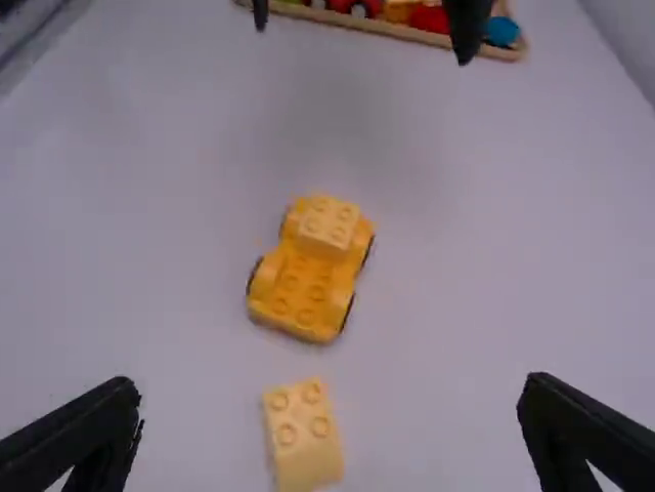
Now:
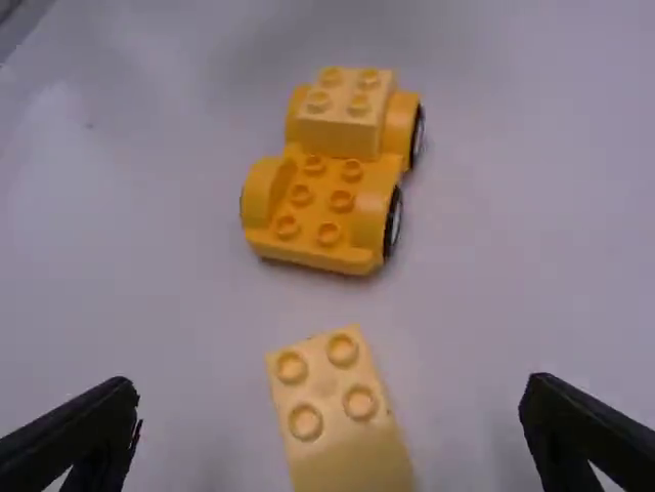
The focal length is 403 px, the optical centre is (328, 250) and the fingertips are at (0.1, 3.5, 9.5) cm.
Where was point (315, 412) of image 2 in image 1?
[293, 429]
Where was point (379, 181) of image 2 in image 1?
[342, 282]
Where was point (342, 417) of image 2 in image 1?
[309, 434]
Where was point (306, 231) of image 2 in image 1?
[293, 310]
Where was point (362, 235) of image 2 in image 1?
[329, 319]
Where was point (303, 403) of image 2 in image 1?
[286, 423]
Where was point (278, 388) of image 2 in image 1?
[271, 413]
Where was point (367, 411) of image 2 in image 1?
[324, 432]
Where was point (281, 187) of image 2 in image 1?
[280, 276]
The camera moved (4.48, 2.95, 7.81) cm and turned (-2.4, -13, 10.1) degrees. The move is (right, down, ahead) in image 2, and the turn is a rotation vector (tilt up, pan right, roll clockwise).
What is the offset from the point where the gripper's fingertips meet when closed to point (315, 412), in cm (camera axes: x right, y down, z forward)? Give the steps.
Match in image 1: (293, 429)
Lens distortion: small
With the camera's turn undone = (293, 429) rotated by (2.4, 13, -10.1) degrees = (415, 407)
Parallax in x = 415 − 315 = 100 px
Pixels from centre = 415 − 328 = 87 px
Depth = (focal length × move right − pixels from centre × move ahead) / parallax = (403 × 4.48 − 87 × 7.81) / 100 = (1805.44 − 679.47) / 100 = 1125.97 / 100 = 11.3 cm
Right of the camera = (x − centre x) × depth / focal length = (315 − 328) × 11.3 / 403 = -0.4 cm
Down from the camera = (y − centre y) × depth / focal length = (412 − 250) × 11.3 / 403 = 4.5 cm
Offset = (right, down, depth) − fingertips = (-0.4, 4.5, 11.3) − (0.1, 3.5, 9.5) = (-0.5, 1.0, 1.8) cm
Is that point where the fingertips would close? maybe
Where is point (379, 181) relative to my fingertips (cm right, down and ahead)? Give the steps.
Match in image 1: (342, 282)
Lens distortion: small
With the camera's turn undone = (342, 282) rotated by (2.4, 13, -10.1) degrees = (439, 255)
Parallax in y = 255 − 181 = 74 px
Pixels from centre = 255 − 250 = 5 px
Depth = (focal length × move down − pixels from centre × move ahead) / parallax = (403 × 2.95 − 5 × 7.81) / 74 = (1188.85 − 39.05) / 74 = 1149.8 / 74 = 15.5 cm
Right of the camera = (x − centre x) × depth / focal length = (379 − 328) × 15.5 / 403 = 2.0 cm
Down from the camera = (y − centre y) × depth / focal length = (181 − 250) × 15.5 / 403 = -2.7 cm
Offset = (right, down, depth) − fingertips = (2.0, -2.7, 15.5) − (0.1, 3.5, 9.5) = (1.9, -6.2, 6.0) cm
Is that point where the fingertips would close? no
